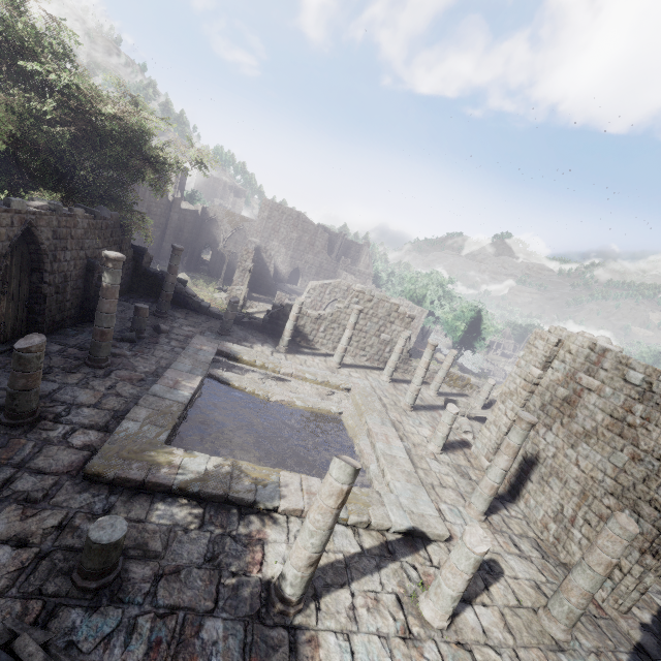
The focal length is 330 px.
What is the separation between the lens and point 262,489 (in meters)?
8.52

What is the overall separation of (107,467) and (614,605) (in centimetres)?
1405

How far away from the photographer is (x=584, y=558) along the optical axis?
780cm

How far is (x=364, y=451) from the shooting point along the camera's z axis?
1302cm

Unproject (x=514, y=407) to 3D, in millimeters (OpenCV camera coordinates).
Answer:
(7910, 3301, 14180)

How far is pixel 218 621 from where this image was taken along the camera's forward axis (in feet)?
18.8

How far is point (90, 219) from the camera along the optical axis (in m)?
13.2

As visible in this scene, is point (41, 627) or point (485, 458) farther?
point (485, 458)

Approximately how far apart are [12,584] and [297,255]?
49047mm

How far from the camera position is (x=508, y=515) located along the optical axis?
1219 centimetres

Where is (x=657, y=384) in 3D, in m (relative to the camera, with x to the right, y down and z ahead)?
(9.94, 1.65, 10.05)

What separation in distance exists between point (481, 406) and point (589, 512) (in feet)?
40.4

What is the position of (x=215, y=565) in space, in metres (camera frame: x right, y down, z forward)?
(-2.30, 4.70, 6.61)

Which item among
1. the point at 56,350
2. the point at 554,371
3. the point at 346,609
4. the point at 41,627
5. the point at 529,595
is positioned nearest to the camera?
the point at 41,627

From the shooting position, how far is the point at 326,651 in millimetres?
5918

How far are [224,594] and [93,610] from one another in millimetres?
2065

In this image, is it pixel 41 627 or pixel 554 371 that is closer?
pixel 41 627

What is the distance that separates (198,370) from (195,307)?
29.0 feet

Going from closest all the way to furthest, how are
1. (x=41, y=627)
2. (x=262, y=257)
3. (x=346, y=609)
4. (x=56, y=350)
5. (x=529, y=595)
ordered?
1. (x=41, y=627)
2. (x=346, y=609)
3. (x=529, y=595)
4. (x=56, y=350)
5. (x=262, y=257)

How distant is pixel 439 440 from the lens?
1439cm

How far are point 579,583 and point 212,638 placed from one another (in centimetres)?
812

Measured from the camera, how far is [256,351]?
17.3 meters
